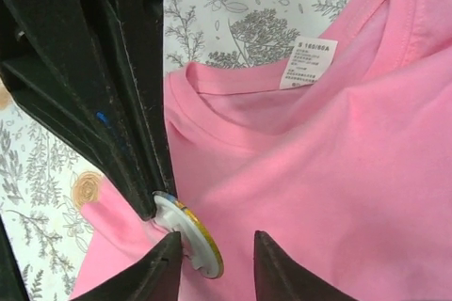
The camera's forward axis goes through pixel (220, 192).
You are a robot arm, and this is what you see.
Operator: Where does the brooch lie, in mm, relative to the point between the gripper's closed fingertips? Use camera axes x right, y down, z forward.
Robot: (-9, -3, -4)
